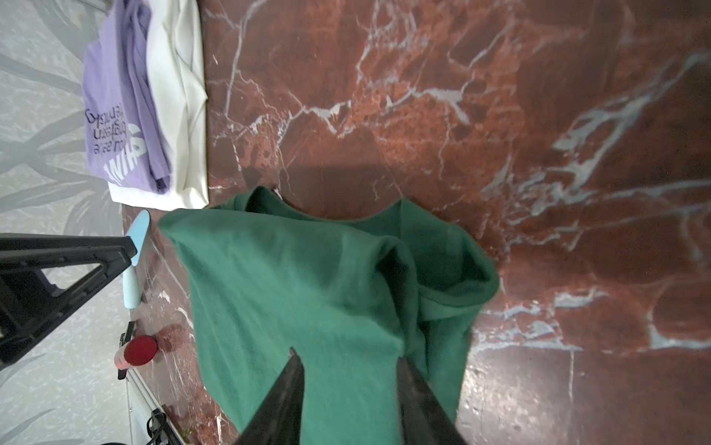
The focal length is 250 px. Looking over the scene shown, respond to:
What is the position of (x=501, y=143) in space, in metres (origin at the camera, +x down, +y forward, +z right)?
(-0.037, 0.122, 0.077)

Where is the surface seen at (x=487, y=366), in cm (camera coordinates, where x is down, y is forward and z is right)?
(7.3, 13.6, 7.7)

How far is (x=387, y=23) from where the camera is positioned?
0.150 metres

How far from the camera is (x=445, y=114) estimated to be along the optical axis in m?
0.136

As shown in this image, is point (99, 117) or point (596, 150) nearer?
point (596, 150)

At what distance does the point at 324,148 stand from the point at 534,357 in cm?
17.1

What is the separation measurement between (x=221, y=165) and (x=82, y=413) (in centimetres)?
75.2

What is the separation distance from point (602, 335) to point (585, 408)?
33 millimetres

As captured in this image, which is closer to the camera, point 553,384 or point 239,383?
point 553,384

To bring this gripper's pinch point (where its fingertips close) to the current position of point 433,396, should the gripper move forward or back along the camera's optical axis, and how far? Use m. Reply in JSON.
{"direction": "back", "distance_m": 0.024}

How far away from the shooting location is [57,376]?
0.545m

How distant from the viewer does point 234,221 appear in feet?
0.617

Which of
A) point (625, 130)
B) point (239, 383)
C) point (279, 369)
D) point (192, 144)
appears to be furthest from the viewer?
point (192, 144)

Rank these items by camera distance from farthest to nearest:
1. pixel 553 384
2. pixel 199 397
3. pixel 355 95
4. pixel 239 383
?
pixel 199 397 → pixel 239 383 → pixel 355 95 → pixel 553 384

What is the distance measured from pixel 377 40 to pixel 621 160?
13.5 cm

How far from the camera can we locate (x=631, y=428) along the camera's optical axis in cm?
10.5

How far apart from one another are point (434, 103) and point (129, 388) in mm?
892

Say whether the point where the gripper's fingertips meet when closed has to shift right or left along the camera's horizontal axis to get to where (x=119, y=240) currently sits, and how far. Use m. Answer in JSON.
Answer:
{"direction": "left", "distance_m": 0.176}

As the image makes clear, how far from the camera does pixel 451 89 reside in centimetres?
13.3

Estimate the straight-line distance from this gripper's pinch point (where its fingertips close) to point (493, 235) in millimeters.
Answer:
95

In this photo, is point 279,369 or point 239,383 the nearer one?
point 279,369

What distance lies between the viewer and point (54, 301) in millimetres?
172

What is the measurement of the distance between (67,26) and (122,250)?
59.7 centimetres

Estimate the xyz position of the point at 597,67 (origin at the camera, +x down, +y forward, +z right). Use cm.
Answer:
(-5.9, 10.1, 10.2)

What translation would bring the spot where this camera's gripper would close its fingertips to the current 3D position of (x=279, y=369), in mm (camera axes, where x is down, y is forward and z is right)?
(62, 111, -53)

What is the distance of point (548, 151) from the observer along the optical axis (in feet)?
0.368

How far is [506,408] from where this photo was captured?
0.434ft
